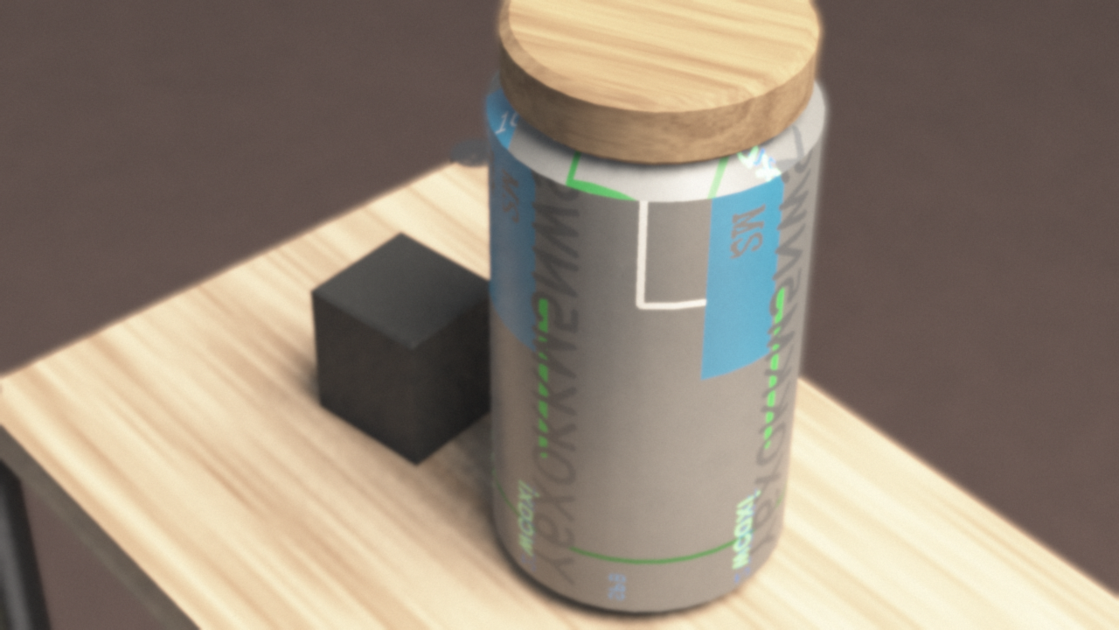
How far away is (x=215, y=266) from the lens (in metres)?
2.46

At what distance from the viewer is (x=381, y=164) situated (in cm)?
262.1

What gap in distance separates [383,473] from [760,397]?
0.11 metres

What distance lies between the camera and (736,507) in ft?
1.49

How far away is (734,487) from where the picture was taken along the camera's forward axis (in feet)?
1.47

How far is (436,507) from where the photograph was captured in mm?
497

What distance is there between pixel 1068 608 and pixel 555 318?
0.14m

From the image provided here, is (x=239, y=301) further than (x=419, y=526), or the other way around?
(x=239, y=301)

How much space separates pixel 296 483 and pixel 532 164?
133 millimetres

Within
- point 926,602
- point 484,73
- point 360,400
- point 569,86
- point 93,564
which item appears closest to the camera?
point 569,86

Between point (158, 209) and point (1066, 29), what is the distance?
4.017ft

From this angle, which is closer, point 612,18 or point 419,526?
point 612,18

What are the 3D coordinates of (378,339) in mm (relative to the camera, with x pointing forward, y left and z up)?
(491, 41, -5)

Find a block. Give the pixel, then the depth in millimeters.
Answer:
(404, 346), 485 millimeters

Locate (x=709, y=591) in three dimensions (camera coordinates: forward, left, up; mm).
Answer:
(465, -32, -60)

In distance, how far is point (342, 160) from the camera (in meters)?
2.63

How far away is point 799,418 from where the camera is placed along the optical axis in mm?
522

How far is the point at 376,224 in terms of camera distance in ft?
1.91
